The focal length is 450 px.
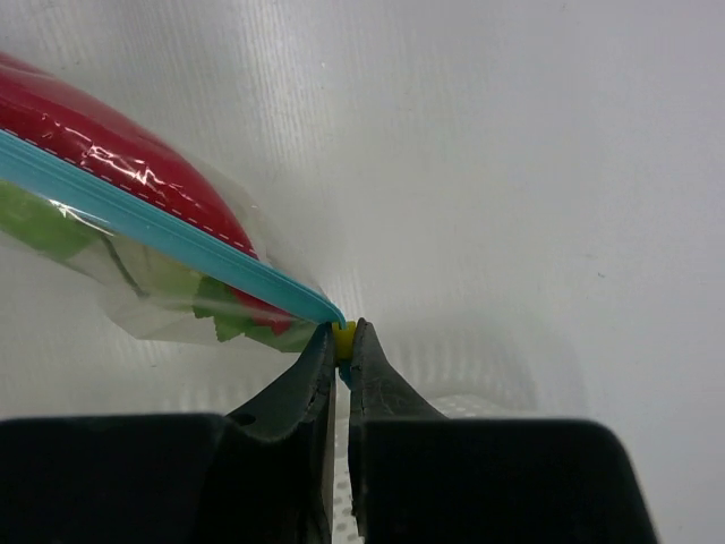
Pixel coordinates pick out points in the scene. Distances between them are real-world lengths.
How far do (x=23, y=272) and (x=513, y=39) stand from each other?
1.056 ft

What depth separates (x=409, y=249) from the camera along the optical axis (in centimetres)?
28.9

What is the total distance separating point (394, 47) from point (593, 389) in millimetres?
279

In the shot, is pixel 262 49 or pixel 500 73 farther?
pixel 500 73

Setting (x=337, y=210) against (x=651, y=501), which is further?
(x=651, y=501)

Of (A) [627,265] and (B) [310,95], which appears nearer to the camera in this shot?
(B) [310,95]

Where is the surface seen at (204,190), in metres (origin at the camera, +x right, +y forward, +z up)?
(-0.053, 0.147, 0.028)

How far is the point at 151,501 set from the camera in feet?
0.100

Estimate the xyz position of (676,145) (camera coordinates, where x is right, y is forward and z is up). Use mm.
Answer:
(221, 313, 92)

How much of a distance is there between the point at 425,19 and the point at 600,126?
0.453 feet

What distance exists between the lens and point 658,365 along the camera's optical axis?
1.128ft

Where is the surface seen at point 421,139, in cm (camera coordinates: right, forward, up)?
(3.6, 27.8, 8.4)

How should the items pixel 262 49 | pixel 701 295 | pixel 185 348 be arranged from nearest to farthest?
pixel 262 49
pixel 185 348
pixel 701 295

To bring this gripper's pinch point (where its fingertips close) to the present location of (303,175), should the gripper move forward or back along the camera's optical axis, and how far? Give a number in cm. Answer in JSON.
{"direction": "forward", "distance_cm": 11.9}

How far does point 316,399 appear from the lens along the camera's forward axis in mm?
85

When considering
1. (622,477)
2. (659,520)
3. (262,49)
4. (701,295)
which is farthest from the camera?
(659,520)

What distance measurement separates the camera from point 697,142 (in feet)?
1.036

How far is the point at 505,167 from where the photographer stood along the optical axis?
0.957 feet

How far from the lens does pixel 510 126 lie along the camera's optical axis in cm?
28.8

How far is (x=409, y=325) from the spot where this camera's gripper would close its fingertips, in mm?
154

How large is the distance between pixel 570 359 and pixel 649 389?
0.079 m

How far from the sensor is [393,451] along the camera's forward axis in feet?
0.106

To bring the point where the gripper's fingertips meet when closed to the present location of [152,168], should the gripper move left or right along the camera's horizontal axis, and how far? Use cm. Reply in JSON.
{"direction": "left", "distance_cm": 6.0}

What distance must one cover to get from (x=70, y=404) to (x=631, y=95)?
1.347ft

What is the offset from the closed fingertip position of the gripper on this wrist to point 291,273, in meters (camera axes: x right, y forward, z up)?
(-0.040, 0.126, 0.020)

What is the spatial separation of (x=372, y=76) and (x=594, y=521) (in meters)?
0.273

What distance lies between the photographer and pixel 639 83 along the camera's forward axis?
299mm
